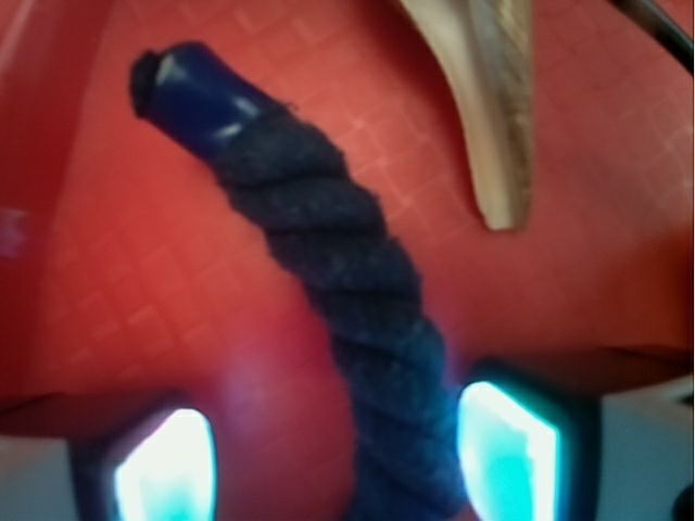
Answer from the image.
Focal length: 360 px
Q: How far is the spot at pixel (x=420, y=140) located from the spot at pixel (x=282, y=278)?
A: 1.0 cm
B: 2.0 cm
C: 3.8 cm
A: C: 3.8 cm
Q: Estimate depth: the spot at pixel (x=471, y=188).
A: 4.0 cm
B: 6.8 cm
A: B: 6.8 cm
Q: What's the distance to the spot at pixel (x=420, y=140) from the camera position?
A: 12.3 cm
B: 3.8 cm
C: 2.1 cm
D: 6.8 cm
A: D: 6.8 cm
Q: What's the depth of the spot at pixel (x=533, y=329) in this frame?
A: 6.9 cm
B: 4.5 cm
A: A: 6.9 cm
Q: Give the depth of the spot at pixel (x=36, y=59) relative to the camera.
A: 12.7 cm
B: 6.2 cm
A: B: 6.2 cm
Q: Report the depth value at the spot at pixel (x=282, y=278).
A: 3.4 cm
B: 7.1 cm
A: B: 7.1 cm
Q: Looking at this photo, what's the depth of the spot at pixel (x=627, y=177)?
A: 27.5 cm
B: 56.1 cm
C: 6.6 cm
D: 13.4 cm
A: C: 6.6 cm
